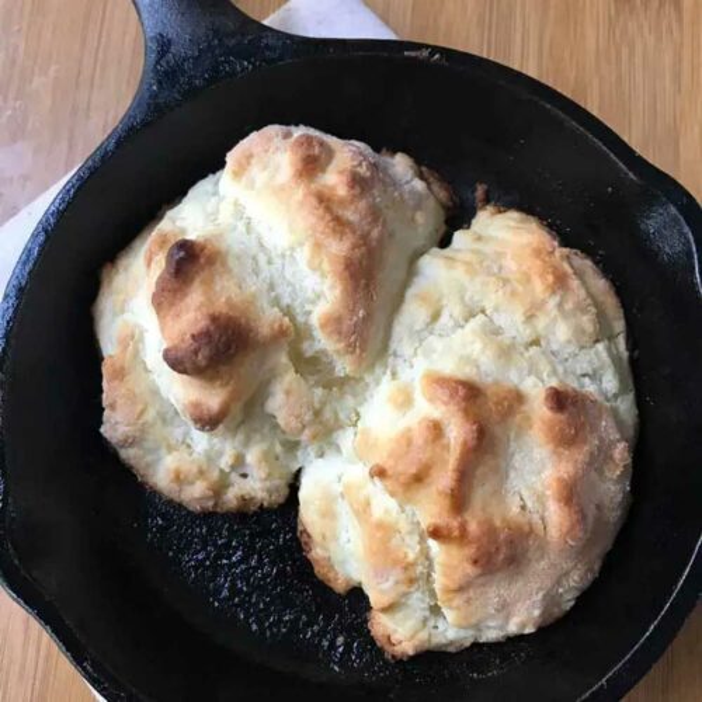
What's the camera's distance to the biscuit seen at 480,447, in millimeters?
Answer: approximately 387 millimeters
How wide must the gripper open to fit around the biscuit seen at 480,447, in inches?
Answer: approximately 2.7 inches
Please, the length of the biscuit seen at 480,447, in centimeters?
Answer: approximately 10.8 centimeters
